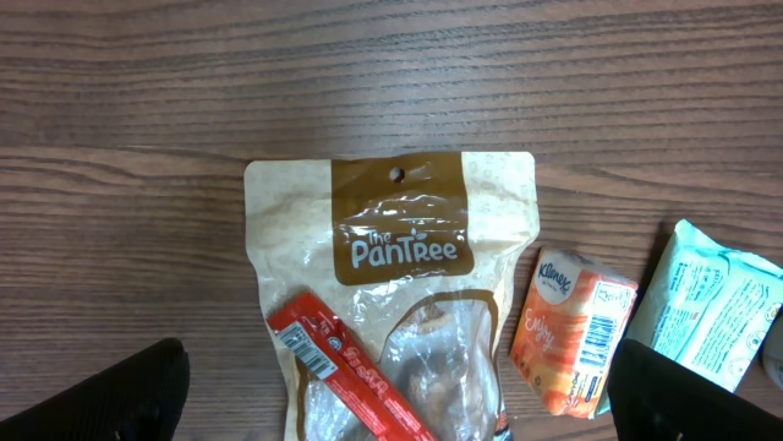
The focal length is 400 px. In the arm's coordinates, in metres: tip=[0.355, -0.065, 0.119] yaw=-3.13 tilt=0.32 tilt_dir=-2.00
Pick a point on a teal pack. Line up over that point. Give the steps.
Teal pack: at (713, 298)
Where the gripper would land: (362, 254)
Gap right in the image ≈ 0.203 m
Gap up in the image ≈ -0.031 m
Image right, in the arm's axes = (cos(yaw), sin(yaw)) = (cos(-3.13), sin(-3.13)) = (-1.000, -0.012)
Image up, in the arm's axes = (-sin(yaw), cos(yaw)) = (0.012, -1.000)
Move = gap right × image right + gap up × image up = 0.203 × (-1.000, -0.012) + (-0.031) × (0.012, -1.000) = (-0.203, 0.029) m
Target = tip + move = (0.355, -0.065) + (-0.203, 0.029) = (0.152, -0.036) m
Length of the move = √((-0.203)² + 0.029²) = 0.205 m
Lined up before moving (within 0.02 m)? 0.205 ≥ 0.02, so no
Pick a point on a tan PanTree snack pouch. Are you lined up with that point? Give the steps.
Tan PanTree snack pouch: at (395, 234)
Where the gripper would land: (362, 254)
Gap right in the image ≈ 0.017 m
Gap up in the image ≈ 0.009 m
Image right, in the arm's axes = (cos(yaw), sin(yaw)) = (cos(-3.13), sin(-3.13)) = (-1.000, -0.012)
Image up, in the arm's axes = (-sin(yaw), cos(yaw)) = (0.012, -1.000)
Move = gap right × image right + gap up × image up = 0.017 × (-1.000, -0.012) + 0.009 × (0.012, -1.000) = (-0.017, -0.009) m
Target = tip + move = (0.355, -0.065) + (-0.017, -0.009) = (0.338, -0.074) m
Length of the move = √((-0.017)² + (-0.009)²) = 0.019 m
Lined up (within 0.02 m)? 0.019 < 0.02, so yes
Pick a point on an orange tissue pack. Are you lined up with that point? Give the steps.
Orange tissue pack: at (580, 295)
Where the gripper would land: (362, 254)
Gap right in the image ≈ 0.103 m
Gap up in the image ≈ -0.017 m
Image right, in the arm's axes = (cos(yaw), sin(yaw)) = (cos(-3.13), sin(-3.13)) = (-1.000, -0.012)
Image up, in the arm's axes = (-sin(yaw), cos(yaw)) = (0.012, -1.000)
Move = gap right × image right + gap up × image up = 0.103 × (-1.000, -0.012) + (-0.017) × (0.012, -1.000) = (-0.103, 0.016) m
Target = tip + move = (0.355, -0.065) + (-0.103, 0.016) = (0.252, -0.049) m
Length of the move = √((-0.103)² + 0.016²) = 0.104 m
Lined up (within 0.02 m)? 0.104 ≥ 0.02, so no
